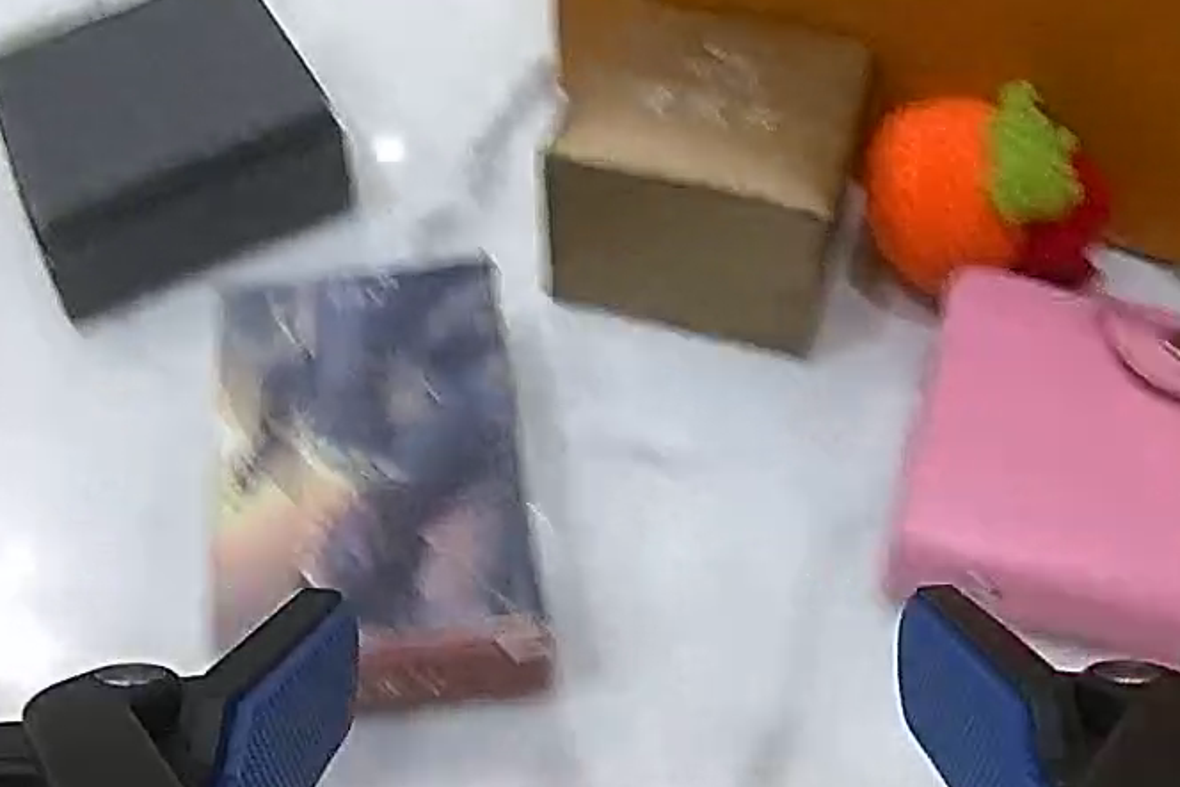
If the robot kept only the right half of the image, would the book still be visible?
No
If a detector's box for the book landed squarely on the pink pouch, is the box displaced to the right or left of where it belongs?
Right
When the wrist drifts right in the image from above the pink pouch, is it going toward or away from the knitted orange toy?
Away from
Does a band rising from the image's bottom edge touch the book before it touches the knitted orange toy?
Yes
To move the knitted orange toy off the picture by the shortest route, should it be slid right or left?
Right
